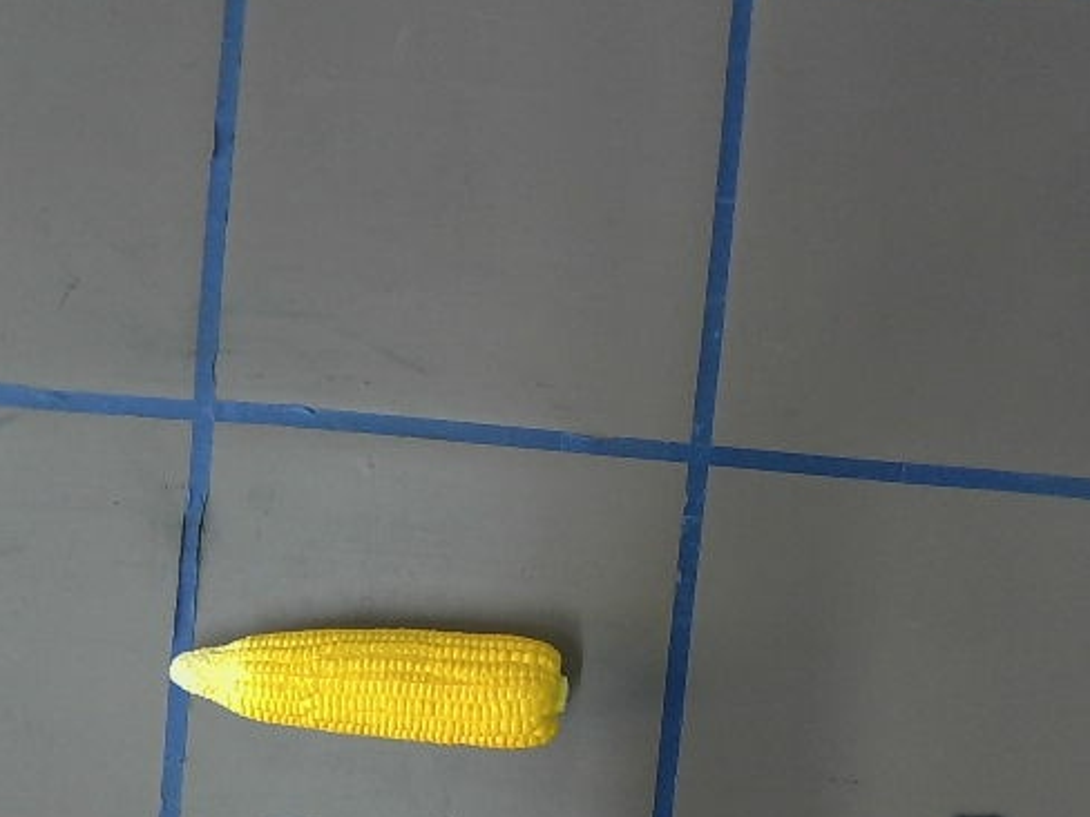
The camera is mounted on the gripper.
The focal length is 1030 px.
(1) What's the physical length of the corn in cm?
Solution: Around 18.5 centimeters
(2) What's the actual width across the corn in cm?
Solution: Around 4.7 centimeters
